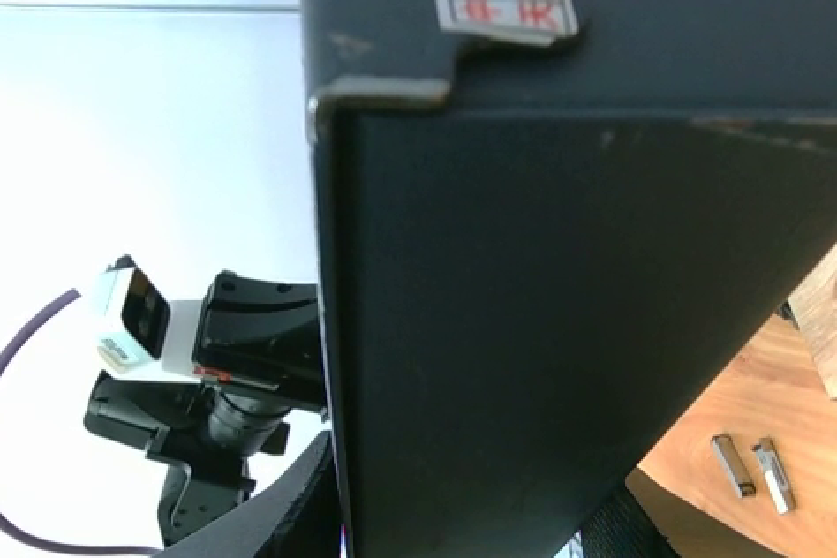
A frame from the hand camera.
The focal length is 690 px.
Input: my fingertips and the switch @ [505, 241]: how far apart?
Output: It measures 0.101 m.
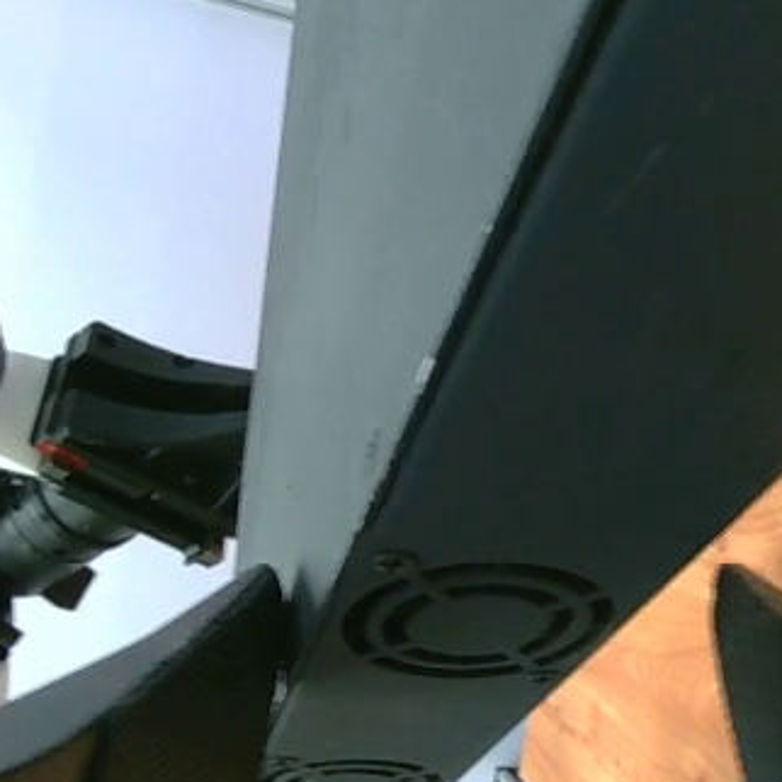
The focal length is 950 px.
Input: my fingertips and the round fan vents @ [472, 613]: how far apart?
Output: It measures 0.023 m.
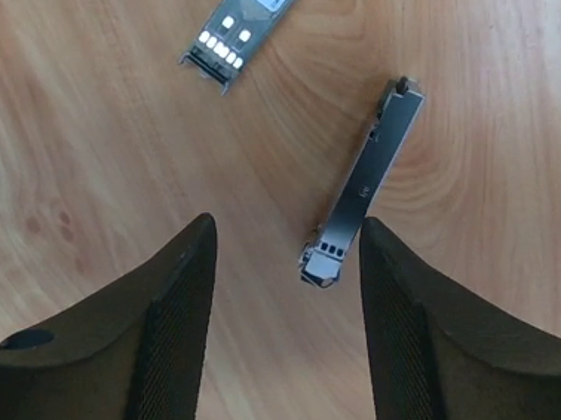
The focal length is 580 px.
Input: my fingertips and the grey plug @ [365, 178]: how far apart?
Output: It measures 0.025 m.
